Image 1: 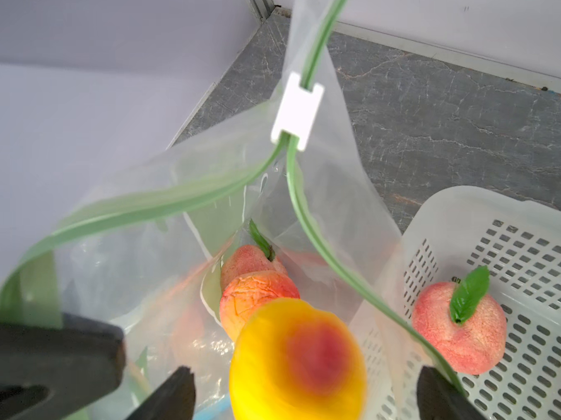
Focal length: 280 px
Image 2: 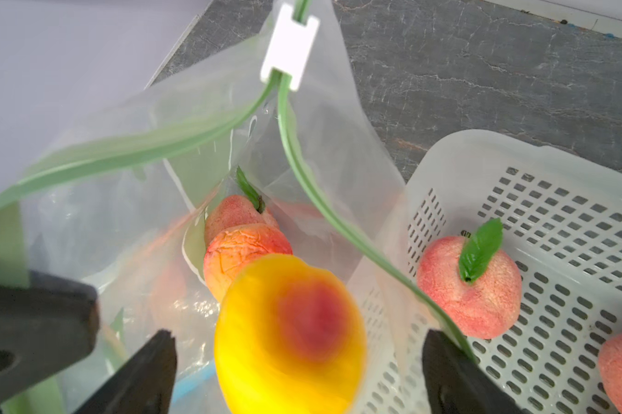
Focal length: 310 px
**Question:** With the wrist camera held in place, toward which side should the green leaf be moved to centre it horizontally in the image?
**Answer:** left

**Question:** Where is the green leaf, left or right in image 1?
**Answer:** right

